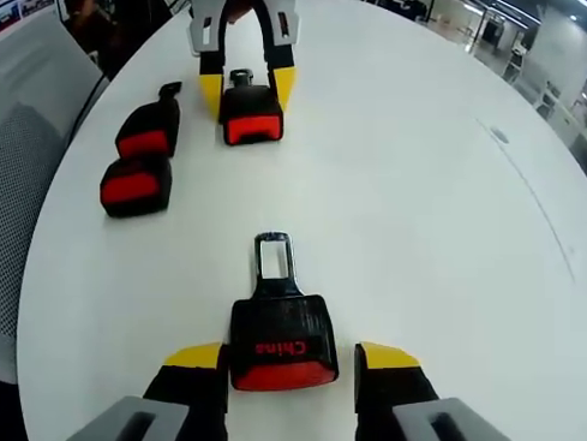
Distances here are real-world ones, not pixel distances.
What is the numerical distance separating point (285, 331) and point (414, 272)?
0.106 metres

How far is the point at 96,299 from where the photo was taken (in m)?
0.124

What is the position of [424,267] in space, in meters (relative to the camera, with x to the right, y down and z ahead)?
(0.097, 0.033, 0.167)

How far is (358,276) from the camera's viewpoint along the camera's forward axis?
0.158 metres

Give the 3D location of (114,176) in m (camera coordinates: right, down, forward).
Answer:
(-0.122, -0.033, 0.141)

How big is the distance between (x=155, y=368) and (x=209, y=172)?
0.490 ft

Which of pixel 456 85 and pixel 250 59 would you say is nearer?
pixel 250 59

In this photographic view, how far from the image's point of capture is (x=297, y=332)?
4.35 inches

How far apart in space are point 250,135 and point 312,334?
0.165 metres

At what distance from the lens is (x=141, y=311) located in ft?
0.415

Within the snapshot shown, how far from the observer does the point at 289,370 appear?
9.9cm

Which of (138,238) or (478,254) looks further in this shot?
(478,254)

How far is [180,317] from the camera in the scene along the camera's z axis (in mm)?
129

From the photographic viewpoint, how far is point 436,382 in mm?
120

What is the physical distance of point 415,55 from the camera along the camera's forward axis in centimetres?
46.7

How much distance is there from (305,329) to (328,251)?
6.4cm

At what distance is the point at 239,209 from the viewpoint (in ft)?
0.582

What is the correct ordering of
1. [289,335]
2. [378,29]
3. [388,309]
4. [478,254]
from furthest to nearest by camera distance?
[378,29]
[478,254]
[388,309]
[289,335]

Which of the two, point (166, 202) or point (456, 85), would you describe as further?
point (456, 85)

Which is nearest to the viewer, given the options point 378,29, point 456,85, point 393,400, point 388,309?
point 393,400

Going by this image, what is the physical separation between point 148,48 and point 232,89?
41.0 centimetres

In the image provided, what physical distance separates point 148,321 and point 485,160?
414 mm

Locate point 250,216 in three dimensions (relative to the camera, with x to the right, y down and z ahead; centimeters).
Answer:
(-3.0, -0.3, 17.5)
